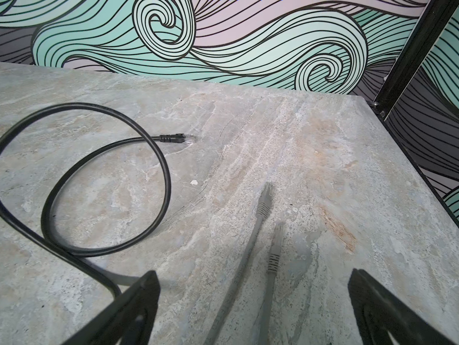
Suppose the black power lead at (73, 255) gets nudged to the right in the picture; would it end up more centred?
yes
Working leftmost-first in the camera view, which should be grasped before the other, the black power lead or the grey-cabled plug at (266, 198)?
the black power lead
